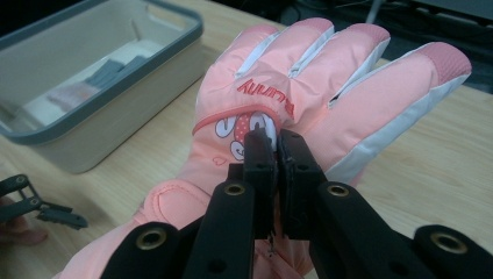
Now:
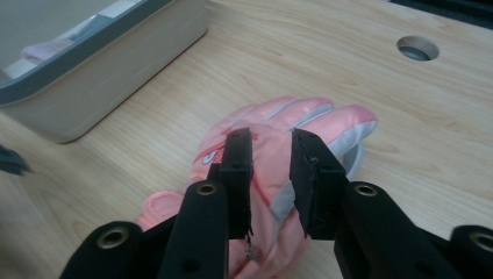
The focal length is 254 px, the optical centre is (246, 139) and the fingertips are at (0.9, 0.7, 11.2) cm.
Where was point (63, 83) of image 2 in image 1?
[84, 125]
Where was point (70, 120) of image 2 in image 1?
[85, 154]
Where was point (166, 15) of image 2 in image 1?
[170, 65]
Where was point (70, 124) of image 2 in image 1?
[85, 158]
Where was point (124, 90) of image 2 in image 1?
[132, 127]
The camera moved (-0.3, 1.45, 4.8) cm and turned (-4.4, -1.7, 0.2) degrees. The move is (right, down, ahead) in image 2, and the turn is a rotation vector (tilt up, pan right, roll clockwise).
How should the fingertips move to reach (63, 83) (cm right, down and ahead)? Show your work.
In image 1: (84, 125)
Lens distortion: small
Without the rotation = (84, 125) rotated by (4.4, 1.7, -0.2) degrees = (93, 106)
Disparity in x = 93 - 63 = 30 px
Pixels from centre = 93 - 246 = -153 px
Depth = (focal length * move right - pixels from centre * move ahead) / disparity = (254 * (-0.3) - (-153) * 4.8) / 30 = (-76.2 - (-734.4)) / 30 = 658.2 / 30 = 21.9 cm
Right of the camera: about -16.0 cm
Down from the camera: about -4.9 cm
From the fingertips = (right, down, depth) - fingertips = (-16.0, -4.9, 21.9) - (0.9, 0.7, 11.2) = (-16.9, -5.6, 10.7) cm
Between the fingers? no
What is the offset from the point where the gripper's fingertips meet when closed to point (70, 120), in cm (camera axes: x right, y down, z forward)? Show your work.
In image 1: (85, 154)
Lens distortion: small
Without the rotation = (85, 154) rotated by (4.4, 1.7, -0.2) degrees = (96, 135)
Disparity in x = 96 - 70 = 26 px
Pixels from centre = 96 - 246 = -150 px
Depth = (focal length * move right - pixels from centre * move ahead) / disparity = (254 * (-0.3) - (-150) * 4.8) / 26 = (-76.2 - (-720)) / 26 = 643.8 / 26 = 24.8 cm
Right of the camera: about -17.4 cm
Down from the camera: about -1.9 cm
From the fingertips = (right, down, depth) - fingertips = (-17.4, -1.9, 24.8) - (0.9, 0.7, 11.2) = (-18.3, -2.6, 13.6) cm
Between the fingers? no
